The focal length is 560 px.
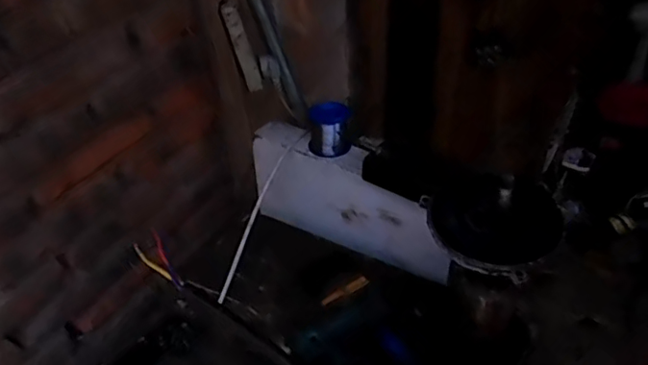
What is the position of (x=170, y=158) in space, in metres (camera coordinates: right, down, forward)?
(-0.271, -0.043, 0.992)

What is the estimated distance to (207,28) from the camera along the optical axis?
96.6 cm

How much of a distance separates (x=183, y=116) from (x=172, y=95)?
49 millimetres

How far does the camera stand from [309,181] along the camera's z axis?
0.89 m

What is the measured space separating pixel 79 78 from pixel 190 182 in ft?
1.07

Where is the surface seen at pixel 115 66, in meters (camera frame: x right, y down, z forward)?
(-0.307, -0.171, 0.828)

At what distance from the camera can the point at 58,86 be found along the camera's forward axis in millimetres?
753

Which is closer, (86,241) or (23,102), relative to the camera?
(23,102)

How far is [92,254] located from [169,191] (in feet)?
0.57

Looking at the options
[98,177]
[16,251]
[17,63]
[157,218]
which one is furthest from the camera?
[157,218]

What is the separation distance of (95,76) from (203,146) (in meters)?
0.29

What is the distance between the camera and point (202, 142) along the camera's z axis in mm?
1054

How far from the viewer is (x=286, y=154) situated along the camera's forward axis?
885 millimetres

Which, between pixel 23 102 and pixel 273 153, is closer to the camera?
pixel 23 102

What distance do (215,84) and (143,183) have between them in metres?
0.23

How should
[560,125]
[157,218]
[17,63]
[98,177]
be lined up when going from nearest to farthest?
[17,63] < [98,177] < [157,218] < [560,125]

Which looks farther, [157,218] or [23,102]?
[157,218]

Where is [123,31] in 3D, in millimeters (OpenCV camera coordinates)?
(-295, -223, 825)

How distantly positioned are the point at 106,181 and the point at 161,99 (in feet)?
0.54

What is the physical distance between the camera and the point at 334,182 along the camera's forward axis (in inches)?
33.91

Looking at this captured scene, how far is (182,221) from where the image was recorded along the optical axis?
1073 millimetres

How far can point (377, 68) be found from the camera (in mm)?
1084

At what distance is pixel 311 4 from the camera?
0.94 meters
